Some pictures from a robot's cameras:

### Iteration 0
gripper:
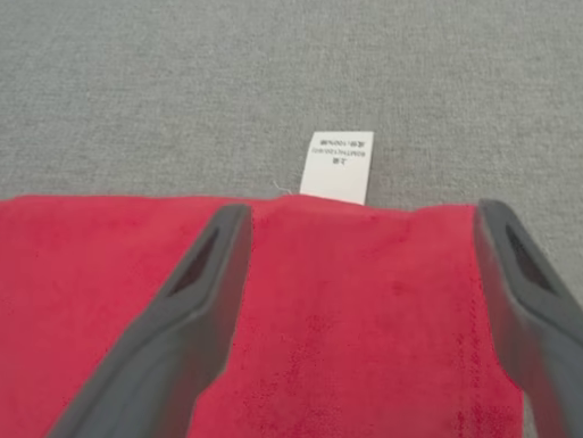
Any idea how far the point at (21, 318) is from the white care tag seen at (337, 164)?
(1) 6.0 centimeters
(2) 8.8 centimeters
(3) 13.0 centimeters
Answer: (3)
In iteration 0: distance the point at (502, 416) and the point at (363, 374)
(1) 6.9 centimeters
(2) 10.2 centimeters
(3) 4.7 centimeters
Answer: (3)
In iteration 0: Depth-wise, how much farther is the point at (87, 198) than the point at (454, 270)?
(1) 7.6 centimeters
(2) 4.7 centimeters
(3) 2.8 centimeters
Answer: (2)

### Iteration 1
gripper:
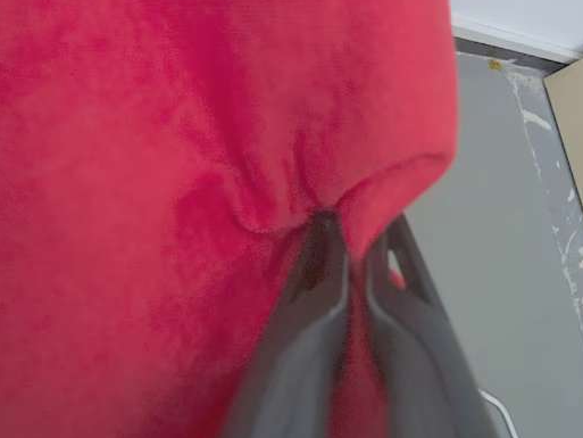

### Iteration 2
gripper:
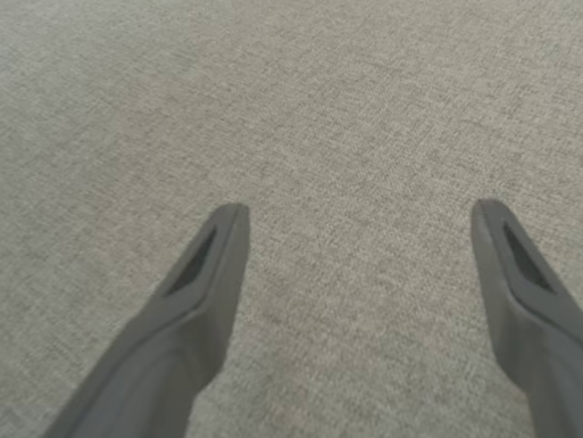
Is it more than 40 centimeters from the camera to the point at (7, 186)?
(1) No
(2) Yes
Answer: (1)
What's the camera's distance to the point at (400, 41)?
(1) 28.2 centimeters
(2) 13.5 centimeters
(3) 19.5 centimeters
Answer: (3)
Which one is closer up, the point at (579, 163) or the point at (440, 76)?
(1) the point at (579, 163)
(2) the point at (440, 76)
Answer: (1)
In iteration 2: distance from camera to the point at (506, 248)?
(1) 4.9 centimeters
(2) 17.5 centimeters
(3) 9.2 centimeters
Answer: (3)
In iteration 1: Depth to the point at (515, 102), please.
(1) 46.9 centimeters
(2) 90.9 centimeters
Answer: (2)
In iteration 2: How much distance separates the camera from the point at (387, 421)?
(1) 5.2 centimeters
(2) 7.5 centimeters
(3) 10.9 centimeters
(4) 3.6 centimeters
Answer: (3)
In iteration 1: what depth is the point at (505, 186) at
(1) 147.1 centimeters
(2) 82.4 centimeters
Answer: (2)
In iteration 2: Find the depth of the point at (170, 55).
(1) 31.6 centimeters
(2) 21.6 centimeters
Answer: (2)
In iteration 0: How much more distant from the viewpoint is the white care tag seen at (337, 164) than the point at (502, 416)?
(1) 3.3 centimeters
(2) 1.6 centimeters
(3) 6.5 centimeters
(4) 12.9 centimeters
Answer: (3)
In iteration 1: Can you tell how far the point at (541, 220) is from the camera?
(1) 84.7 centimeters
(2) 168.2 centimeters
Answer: (1)
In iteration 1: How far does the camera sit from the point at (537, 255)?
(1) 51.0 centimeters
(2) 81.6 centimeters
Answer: (2)
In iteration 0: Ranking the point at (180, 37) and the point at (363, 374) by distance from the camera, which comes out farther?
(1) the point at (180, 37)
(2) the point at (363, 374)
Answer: (1)
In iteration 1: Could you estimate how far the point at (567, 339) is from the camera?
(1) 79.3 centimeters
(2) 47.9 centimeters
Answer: (1)
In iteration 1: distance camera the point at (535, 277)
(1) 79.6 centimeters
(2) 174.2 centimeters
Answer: (1)
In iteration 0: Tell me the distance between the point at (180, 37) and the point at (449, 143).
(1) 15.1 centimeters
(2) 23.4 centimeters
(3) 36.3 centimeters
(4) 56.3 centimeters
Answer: (1)
